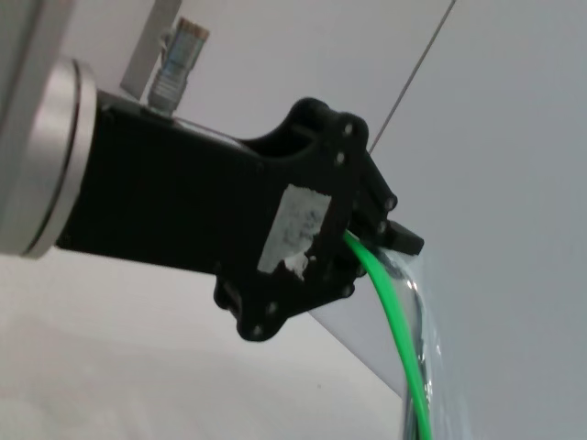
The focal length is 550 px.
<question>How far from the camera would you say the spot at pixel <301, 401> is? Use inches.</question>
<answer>About 15.5 inches.</answer>
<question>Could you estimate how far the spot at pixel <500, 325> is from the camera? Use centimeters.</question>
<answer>Around 43.7 centimeters.</answer>
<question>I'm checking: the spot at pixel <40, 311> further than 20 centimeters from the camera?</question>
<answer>Yes.</answer>
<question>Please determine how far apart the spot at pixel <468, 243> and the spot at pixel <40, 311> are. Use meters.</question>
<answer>Roughly 0.323 meters in a straight line.</answer>
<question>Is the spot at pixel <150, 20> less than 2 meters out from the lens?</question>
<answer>Yes.</answer>
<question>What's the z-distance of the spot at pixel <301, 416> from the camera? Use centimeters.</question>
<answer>Its depth is about 37.7 centimeters.</answer>
